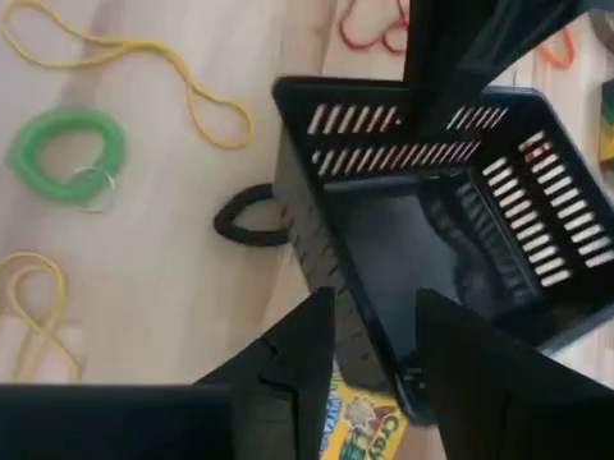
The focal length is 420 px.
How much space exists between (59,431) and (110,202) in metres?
0.222

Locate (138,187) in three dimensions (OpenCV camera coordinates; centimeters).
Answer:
(-9.5, -2.4, 24.5)

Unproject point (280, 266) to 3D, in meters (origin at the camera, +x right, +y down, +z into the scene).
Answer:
(-0.016, 0.023, 0.267)

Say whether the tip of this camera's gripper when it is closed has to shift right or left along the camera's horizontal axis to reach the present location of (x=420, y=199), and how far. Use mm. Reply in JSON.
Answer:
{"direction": "right", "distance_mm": 43}

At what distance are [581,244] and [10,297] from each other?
0.960 ft

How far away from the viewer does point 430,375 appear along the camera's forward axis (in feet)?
0.297

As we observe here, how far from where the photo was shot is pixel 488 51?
0.489 feet

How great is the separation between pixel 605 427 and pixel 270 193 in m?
0.238

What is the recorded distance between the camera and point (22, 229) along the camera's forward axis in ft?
0.730

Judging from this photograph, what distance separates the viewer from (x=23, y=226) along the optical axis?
0.730 feet

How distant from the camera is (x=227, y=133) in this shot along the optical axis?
268mm

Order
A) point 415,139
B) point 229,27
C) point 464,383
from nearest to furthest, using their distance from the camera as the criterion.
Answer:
point 464,383 < point 415,139 < point 229,27

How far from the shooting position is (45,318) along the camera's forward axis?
220 mm

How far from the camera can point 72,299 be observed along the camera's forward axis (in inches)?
8.86

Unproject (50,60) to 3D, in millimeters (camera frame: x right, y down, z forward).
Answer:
(-139, -93, 238)

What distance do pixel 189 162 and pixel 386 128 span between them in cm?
12.8

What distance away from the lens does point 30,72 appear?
234 millimetres

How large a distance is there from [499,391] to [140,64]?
26.4 centimetres

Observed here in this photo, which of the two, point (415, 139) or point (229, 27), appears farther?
point (229, 27)

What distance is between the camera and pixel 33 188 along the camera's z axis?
227mm

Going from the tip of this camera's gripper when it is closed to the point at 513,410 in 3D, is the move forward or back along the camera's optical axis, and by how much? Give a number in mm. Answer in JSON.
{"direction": "back", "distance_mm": 52}

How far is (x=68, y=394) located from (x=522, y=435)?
5.4 cm

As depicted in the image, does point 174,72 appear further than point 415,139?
Yes

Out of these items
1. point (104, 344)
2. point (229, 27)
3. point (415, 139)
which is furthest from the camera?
point (229, 27)

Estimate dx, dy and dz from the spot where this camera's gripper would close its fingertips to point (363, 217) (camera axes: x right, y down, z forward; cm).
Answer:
(0.9, -2.5, 10.4)

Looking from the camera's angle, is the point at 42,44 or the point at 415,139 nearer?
the point at 415,139

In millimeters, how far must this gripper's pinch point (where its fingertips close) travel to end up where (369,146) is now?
103
